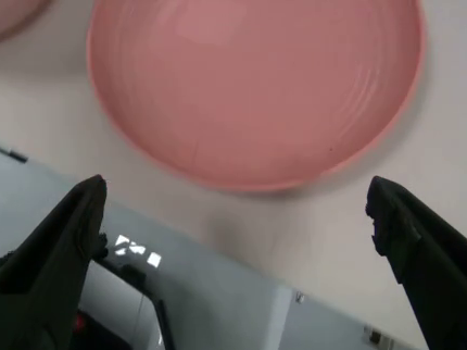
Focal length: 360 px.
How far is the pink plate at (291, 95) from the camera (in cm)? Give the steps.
Real span ≈ 15.2 cm
Edges: (98, 95), (407, 95)
Span in pixels = 407 - 98 = 309 px
Distance from the camera = focal length × real span / span in pixels = 360 × 15.2 / 309 = 17.7 cm
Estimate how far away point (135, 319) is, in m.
0.799
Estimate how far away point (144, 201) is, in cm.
19.3
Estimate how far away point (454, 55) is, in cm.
17.6
